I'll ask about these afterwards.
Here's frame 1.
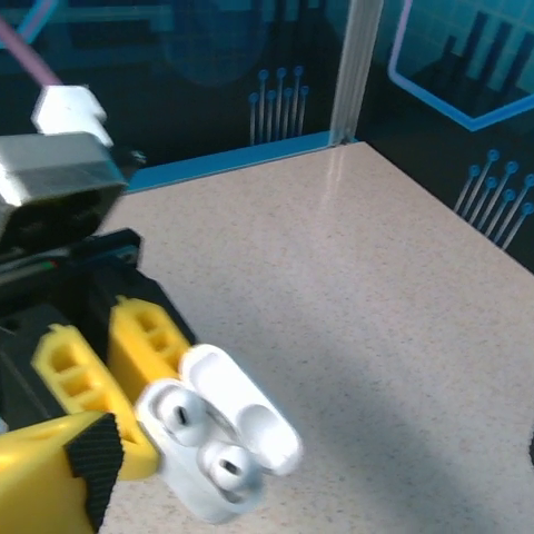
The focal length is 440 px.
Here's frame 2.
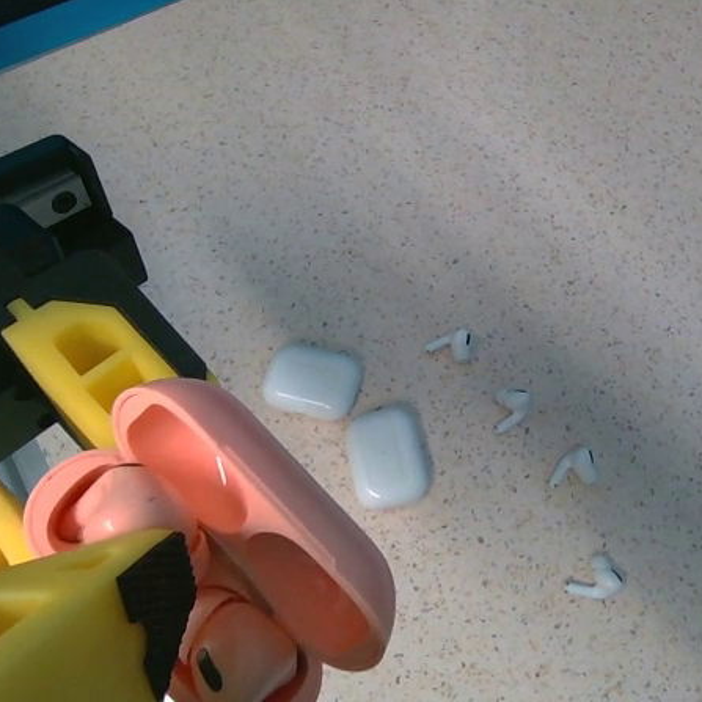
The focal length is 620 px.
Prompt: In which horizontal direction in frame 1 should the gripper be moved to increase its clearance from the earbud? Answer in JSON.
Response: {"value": "right"}

